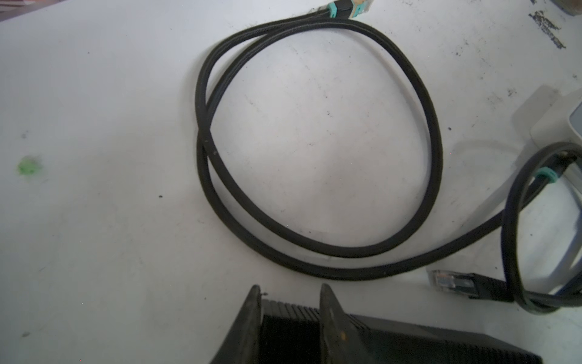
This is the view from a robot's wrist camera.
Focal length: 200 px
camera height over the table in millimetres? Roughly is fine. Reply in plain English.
It's 129 mm up.

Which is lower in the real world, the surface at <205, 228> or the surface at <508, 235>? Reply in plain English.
It's the surface at <205, 228>.

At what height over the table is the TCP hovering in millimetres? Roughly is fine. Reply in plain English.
I'd estimate 26 mm.

